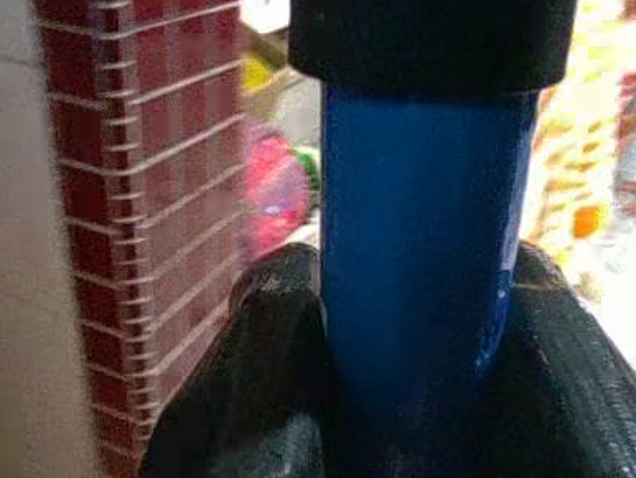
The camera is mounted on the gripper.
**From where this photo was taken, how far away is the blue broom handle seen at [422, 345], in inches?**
2.6 inches

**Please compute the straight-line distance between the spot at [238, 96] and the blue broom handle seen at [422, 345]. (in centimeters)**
55.2 centimeters

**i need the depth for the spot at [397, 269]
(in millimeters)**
62 millimeters

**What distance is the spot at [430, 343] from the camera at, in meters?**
0.065 meters

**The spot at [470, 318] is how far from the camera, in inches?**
2.5 inches

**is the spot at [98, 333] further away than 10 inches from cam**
yes

